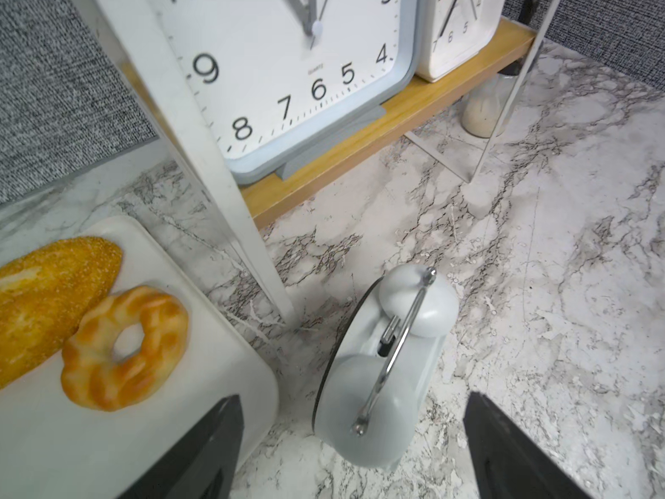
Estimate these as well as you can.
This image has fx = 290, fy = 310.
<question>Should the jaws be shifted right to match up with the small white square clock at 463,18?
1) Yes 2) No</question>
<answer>1</answer>
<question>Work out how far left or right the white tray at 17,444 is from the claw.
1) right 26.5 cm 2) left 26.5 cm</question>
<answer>2</answer>
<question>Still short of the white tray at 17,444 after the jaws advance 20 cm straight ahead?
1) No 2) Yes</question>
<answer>1</answer>
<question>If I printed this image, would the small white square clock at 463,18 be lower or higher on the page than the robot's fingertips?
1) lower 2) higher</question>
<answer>2</answer>
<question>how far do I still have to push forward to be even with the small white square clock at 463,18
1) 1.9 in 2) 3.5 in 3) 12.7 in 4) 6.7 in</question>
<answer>4</answer>
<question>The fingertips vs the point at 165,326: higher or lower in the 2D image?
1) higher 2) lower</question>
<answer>2</answer>
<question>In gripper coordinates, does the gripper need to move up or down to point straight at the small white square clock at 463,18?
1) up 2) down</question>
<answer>1</answer>
